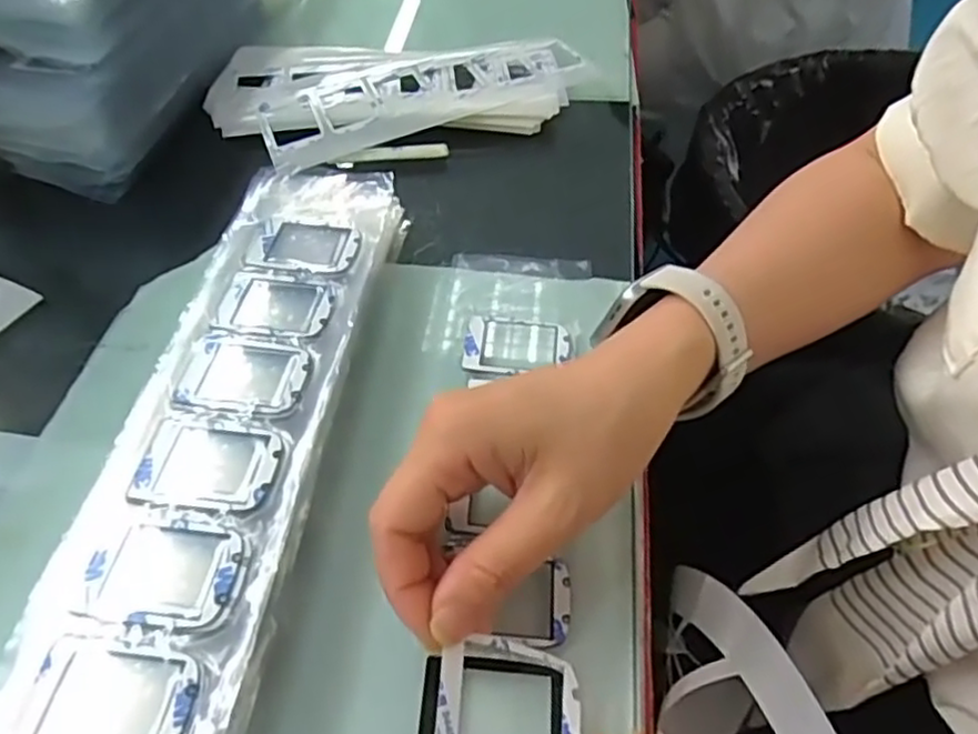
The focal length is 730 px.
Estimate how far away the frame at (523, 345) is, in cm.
36.3
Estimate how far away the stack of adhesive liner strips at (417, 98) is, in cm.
52.1
